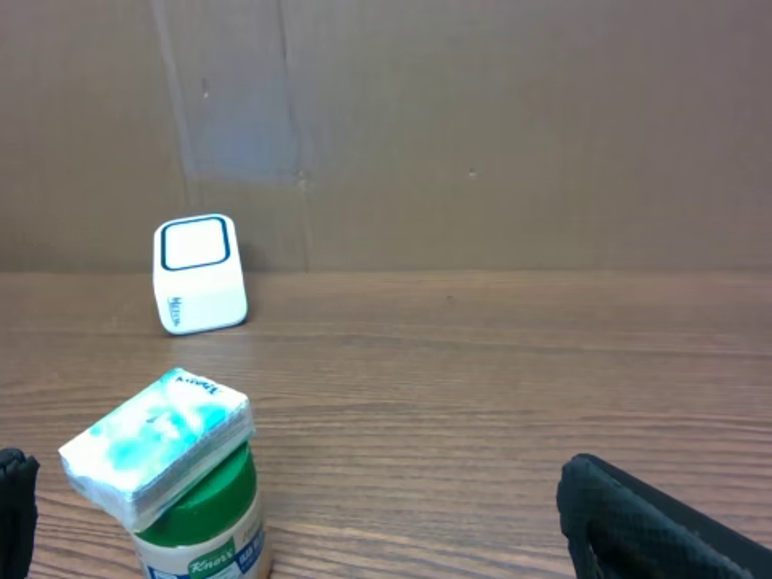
**Question:** Estimate the vertical offset, in the gripper frame, from the end-effector axis to the jar. In centimetres, please. Round it. Count down as positive.
**Answer:** 13

**Question:** Along the approach direction, how far is the jar past the fingertips? In centimetres, please. Round it.
**Answer:** 9

**Question:** Where is the jar left-right relative to the gripper fingers, and how far? In centimetres, please. Round it. Positive means left.
**Answer:** 5

